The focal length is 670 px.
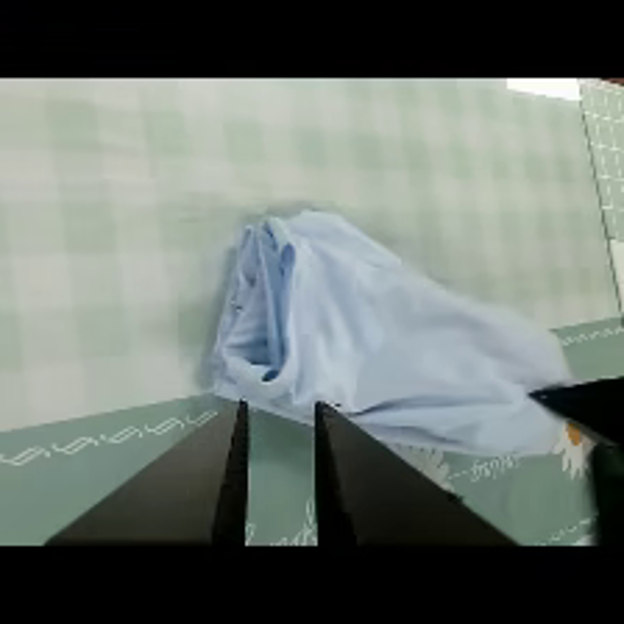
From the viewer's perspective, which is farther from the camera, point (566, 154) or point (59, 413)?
point (566, 154)

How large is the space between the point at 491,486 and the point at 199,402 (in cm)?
37.4

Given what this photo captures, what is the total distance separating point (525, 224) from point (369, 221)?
0.279 meters

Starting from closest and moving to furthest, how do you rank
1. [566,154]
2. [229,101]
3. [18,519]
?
[18,519] → [229,101] → [566,154]

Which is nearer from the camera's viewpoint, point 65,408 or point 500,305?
point 65,408

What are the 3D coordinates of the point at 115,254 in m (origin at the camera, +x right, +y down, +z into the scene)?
(-0.131, -0.051, 0.500)

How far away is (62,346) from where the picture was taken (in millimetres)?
466

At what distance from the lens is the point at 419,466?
66.2 centimetres

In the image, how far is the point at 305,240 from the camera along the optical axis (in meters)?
0.601

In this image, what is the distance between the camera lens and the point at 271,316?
54.7cm

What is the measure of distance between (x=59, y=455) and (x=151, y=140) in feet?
0.830

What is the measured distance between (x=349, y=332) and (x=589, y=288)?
0.490 m

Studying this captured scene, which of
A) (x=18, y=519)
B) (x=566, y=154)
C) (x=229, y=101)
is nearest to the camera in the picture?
(x=18, y=519)

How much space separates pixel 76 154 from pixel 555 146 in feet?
2.254

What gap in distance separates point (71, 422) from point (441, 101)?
560 millimetres

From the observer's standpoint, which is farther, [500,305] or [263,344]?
[500,305]

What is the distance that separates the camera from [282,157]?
616 millimetres

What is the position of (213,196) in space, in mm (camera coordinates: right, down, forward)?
(-65, -106, 562)

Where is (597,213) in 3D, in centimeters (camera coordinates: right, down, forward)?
(44.5, -15.9, 96.9)

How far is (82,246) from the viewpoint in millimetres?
485

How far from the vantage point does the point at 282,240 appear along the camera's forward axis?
57.7 centimetres

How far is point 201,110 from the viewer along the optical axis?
0.568m

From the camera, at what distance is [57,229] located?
47.6cm
